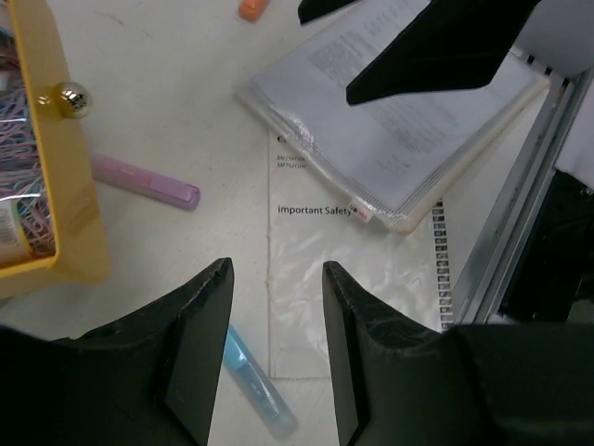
In this image, the depth of the point at (462, 268) is roughly 0.40 meters.
From the viewpoint of this photo, the point at (60, 15) is 0.38 meters away.
The 3D distance between the point at (486, 269) and the point at (462, 268) comes to 0.03 meters.
The extra depth of the point at (534, 150) over the point at (258, 118) is 0.06 meters.
The point at (149, 175) is farther from the camera than the point at (196, 306) by 0.25 meters.
